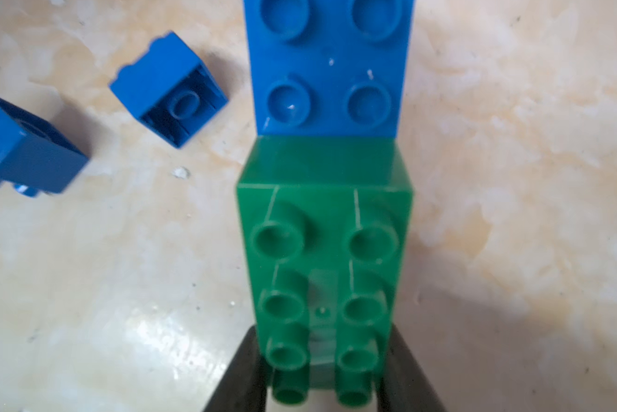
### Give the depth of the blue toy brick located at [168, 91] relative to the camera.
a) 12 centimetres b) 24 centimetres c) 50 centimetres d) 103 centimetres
a)

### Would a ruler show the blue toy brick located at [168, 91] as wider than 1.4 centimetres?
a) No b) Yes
b)

